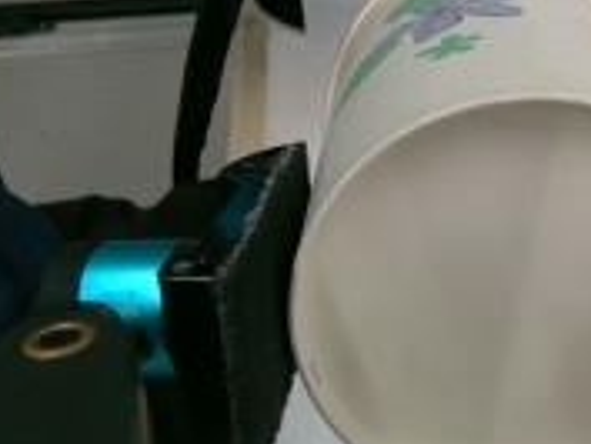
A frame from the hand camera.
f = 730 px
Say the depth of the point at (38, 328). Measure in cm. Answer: 7.1
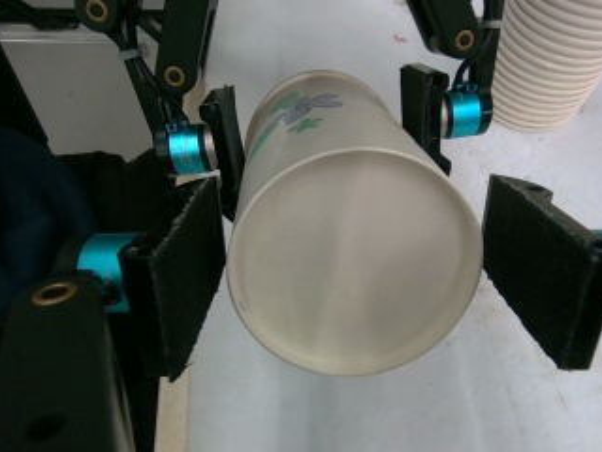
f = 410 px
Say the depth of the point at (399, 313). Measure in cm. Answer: 8.2
